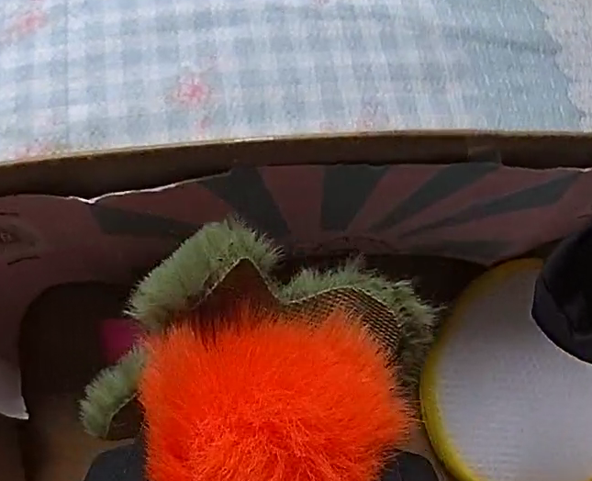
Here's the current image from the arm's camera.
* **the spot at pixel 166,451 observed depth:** 8.7 centimeters.
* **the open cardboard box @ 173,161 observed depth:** 14.6 centimeters.
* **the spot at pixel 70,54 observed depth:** 25.3 centimeters.
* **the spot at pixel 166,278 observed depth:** 10.6 centimeters.
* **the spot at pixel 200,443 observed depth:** 8.6 centimeters.
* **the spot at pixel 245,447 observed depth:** 8.4 centimeters.
